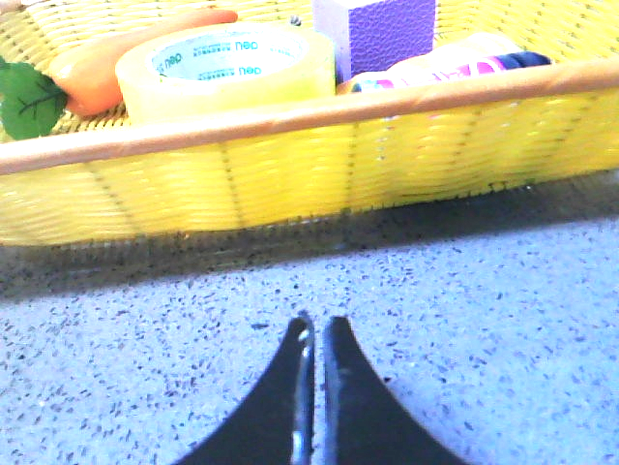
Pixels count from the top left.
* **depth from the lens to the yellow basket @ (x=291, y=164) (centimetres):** 17.1
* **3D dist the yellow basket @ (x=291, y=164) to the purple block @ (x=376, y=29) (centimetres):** 16.1
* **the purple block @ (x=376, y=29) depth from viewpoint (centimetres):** 29.1
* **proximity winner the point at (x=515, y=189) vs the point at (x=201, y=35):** point at (x=515, y=189)
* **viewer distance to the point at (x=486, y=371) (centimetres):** 15.5
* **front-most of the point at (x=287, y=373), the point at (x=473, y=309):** point at (x=287, y=373)
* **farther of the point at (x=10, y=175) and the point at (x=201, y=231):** point at (x=201, y=231)
